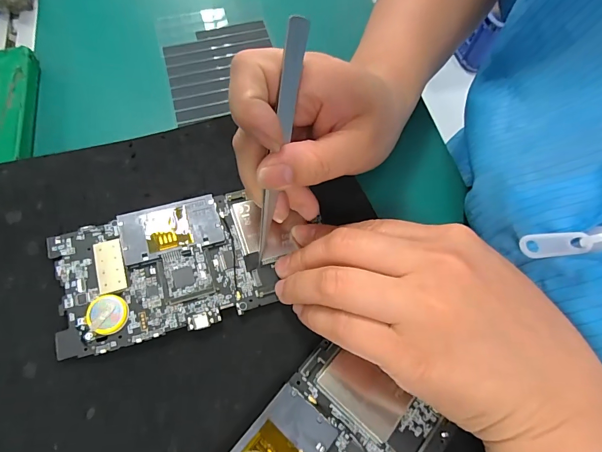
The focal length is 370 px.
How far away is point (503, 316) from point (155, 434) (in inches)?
6.42

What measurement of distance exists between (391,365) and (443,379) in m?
0.02

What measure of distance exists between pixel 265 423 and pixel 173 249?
10.2cm

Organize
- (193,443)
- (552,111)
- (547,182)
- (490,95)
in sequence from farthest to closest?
(490,95) > (552,111) > (547,182) > (193,443)

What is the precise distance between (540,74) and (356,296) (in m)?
0.18

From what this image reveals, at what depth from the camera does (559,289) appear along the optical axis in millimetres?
177

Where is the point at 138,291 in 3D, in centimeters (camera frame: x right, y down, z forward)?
(-8.9, 3.6, 19.3)

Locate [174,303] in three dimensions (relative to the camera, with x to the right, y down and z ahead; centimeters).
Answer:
(-6.9, 4.2, 19.3)

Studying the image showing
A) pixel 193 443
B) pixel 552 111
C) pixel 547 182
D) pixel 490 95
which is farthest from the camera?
pixel 490 95

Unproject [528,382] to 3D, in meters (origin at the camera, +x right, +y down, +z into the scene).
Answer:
(0.084, 0.058, 0.149)

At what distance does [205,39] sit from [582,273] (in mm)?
302

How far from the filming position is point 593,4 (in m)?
0.21

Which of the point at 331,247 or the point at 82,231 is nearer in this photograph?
the point at 331,247

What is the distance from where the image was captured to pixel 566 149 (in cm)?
19.8

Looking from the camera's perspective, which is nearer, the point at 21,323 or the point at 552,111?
the point at 21,323

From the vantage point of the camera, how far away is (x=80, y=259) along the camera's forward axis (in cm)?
19.4

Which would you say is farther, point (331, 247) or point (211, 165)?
point (211, 165)

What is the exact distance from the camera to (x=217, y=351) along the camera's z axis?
0.20m

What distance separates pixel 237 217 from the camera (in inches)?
8.73

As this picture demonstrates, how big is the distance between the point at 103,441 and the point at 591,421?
0.660 ft

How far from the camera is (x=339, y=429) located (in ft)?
0.59

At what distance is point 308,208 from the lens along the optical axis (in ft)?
0.70

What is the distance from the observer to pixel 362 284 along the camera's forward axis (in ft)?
0.52
